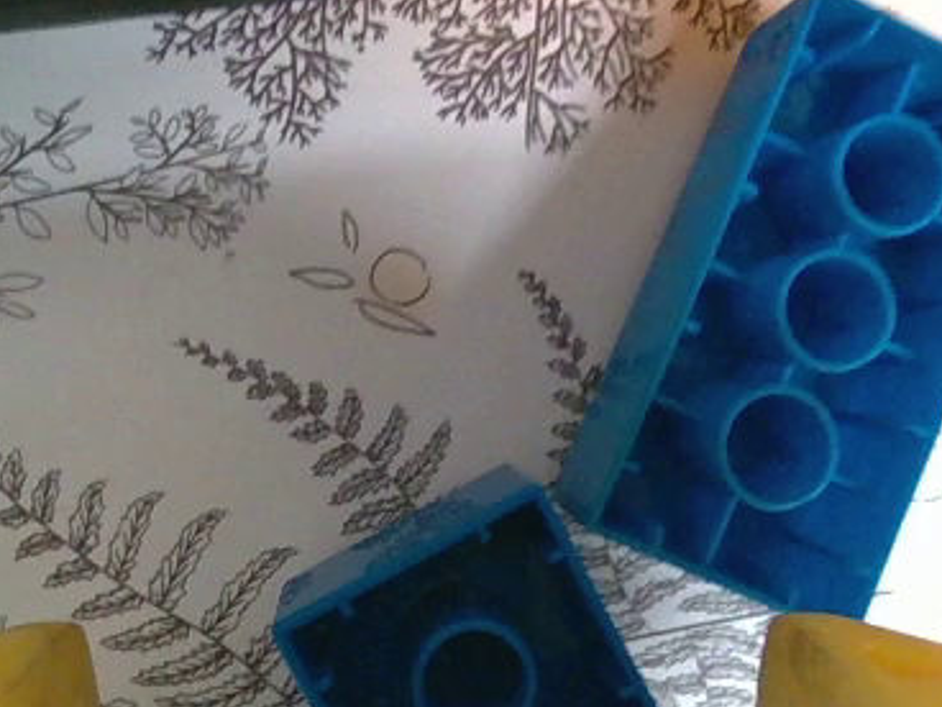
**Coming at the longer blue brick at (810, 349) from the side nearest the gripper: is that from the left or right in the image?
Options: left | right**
left

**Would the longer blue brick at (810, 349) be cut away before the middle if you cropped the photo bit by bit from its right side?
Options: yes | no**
yes

